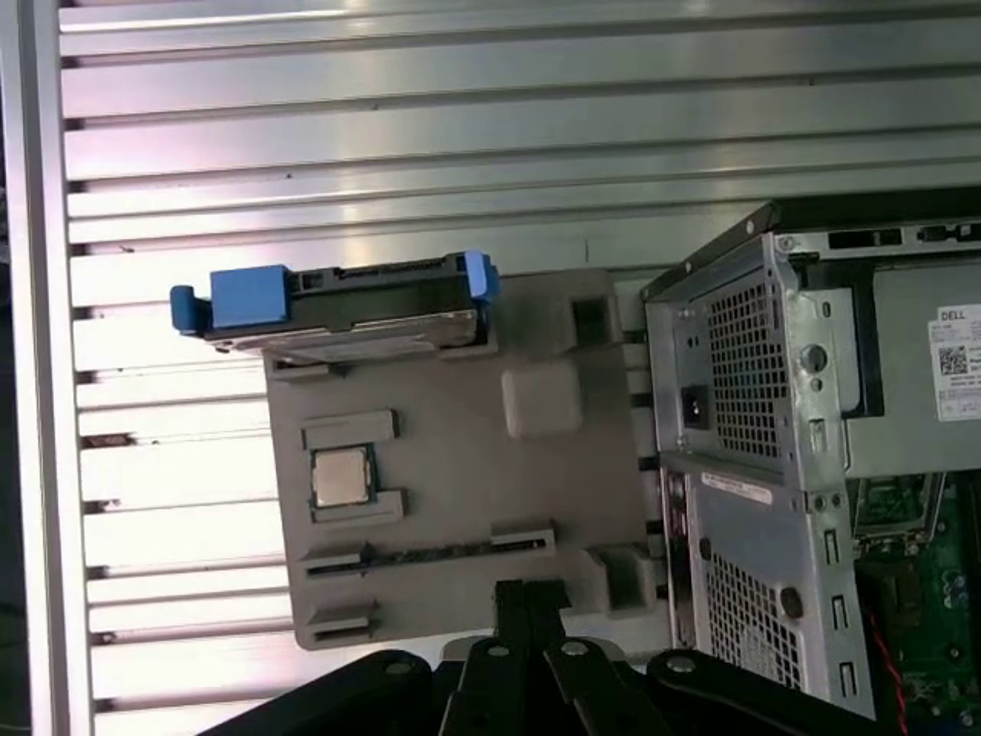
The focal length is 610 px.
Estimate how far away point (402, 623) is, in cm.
36.2
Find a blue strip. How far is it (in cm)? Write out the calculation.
Pixel: (250, 298)
Edges: (212, 301), (286, 293)
Apparent span = sqrt((286 - 212)**2 + (301 - 293)**2) = 74 px
Real span ~ 2.7 cm
Distance = focal length * real span / apparent span = 610 * 2.7 / 74 = 22.3 cm
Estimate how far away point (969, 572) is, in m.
0.361
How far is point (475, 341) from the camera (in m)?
0.340
